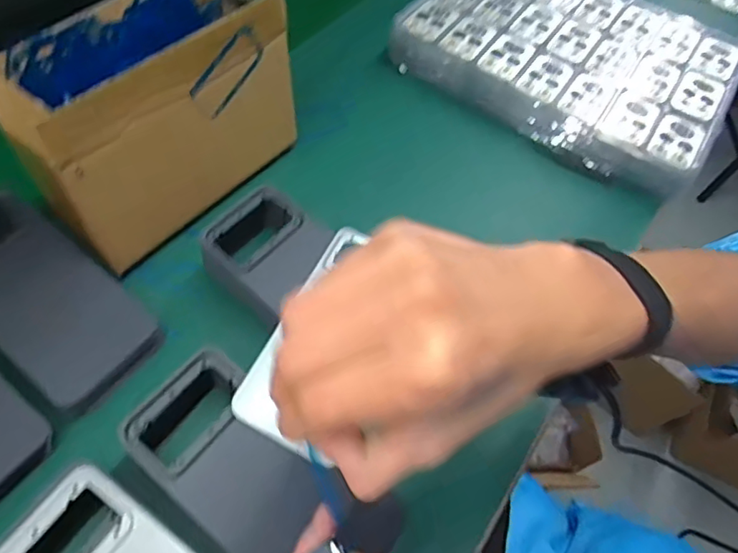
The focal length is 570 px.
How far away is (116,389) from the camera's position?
37.8 cm

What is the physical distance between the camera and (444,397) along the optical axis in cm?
17.2

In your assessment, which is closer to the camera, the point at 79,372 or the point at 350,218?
the point at 79,372

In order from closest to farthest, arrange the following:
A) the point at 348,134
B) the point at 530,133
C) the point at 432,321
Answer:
1. the point at 432,321
2. the point at 530,133
3. the point at 348,134

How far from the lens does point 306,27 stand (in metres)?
0.829

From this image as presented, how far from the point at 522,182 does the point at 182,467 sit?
15.47 inches

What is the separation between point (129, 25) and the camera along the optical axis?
383 millimetres

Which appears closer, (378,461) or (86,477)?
(378,461)

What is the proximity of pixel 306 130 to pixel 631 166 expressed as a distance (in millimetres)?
314

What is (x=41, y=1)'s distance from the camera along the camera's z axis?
1.229 metres

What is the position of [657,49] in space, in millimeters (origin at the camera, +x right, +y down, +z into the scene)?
(296, -233, 564)

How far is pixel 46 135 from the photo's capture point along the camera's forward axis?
31.1 centimetres

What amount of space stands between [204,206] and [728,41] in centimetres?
56.1

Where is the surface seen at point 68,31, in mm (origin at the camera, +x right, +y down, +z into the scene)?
(-195, -160, 354)

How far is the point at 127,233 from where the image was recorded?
41.2 centimetres

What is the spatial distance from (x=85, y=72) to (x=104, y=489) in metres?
0.267

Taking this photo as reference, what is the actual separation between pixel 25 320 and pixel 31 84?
153 millimetres

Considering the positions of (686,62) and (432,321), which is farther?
(686,62)

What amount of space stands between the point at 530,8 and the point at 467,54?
11.4cm

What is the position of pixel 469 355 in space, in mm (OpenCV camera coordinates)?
(31, 24, 176)

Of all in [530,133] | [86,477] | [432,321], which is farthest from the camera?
[530,133]

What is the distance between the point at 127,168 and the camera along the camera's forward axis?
373mm

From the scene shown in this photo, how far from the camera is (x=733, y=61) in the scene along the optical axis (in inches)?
21.92
